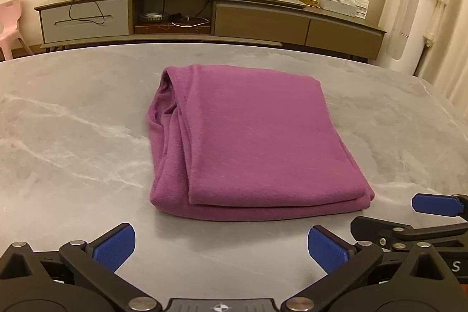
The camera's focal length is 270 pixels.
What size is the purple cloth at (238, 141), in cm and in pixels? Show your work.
True span ≈ 21.7 cm
Edges: (151, 143), (341, 140)
Span in the image = sqrt((341 - 151)^2 + (143 - 140)^2) = 190 px
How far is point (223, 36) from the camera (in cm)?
148.7
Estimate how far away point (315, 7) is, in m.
1.498
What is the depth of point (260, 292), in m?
0.194
